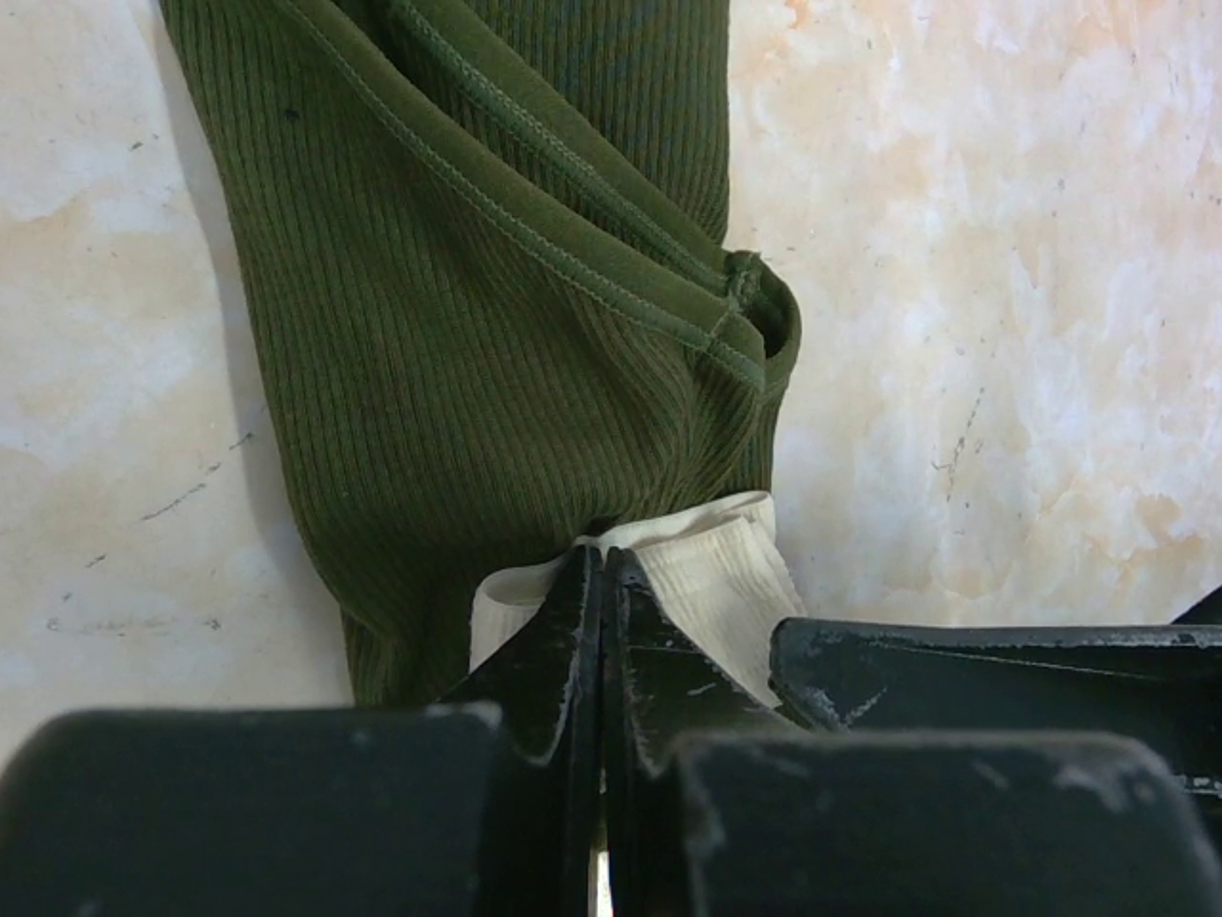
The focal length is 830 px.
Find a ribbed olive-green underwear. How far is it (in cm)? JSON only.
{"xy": [485, 325], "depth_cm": 13.7}
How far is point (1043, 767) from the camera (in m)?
0.032
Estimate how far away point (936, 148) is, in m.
0.201
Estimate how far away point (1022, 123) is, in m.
0.217
